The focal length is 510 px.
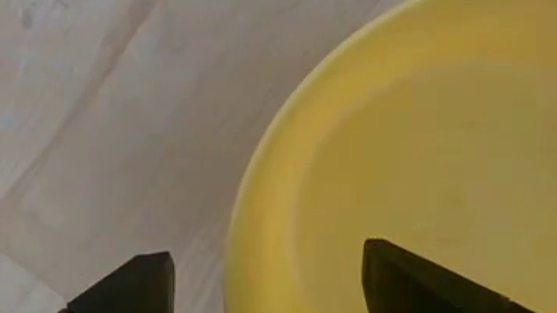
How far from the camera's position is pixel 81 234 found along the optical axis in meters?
0.147

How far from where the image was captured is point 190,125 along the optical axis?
144 mm

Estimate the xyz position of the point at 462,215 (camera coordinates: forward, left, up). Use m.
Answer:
(0.149, -0.051, -0.017)

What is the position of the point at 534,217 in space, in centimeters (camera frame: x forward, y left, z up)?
(15.0, -7.1, -1.7)

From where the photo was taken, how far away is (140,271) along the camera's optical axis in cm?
8.7

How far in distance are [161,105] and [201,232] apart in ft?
0.130

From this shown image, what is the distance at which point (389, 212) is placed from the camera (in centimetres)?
14.8

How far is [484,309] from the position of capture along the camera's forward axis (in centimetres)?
7.5

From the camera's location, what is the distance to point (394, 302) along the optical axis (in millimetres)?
92

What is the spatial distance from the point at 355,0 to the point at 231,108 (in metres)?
0.045

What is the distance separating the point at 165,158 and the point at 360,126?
5.6 cm

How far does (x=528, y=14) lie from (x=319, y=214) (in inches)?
2.78

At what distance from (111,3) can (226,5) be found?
3.3 cm

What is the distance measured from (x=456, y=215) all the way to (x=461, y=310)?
7.9 centimetres

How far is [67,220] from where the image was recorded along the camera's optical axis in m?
0.147

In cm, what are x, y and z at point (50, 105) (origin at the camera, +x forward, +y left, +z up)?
(14.1, 6.7, 1.5)

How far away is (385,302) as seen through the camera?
97 mm

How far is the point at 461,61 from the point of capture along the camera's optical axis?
138 mm
